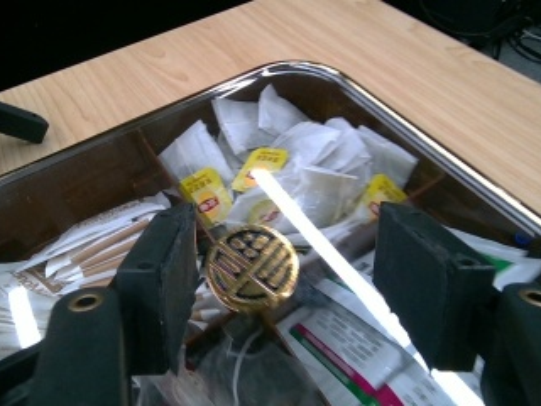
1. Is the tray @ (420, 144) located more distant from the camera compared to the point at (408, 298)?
Yes.
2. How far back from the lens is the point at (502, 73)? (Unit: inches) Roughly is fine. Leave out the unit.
13
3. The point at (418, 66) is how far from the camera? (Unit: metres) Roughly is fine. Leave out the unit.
0.34
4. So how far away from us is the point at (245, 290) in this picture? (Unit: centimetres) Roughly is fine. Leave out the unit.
12
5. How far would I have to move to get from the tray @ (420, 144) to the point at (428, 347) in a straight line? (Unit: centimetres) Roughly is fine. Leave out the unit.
14
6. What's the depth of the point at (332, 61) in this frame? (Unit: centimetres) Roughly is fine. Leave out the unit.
35
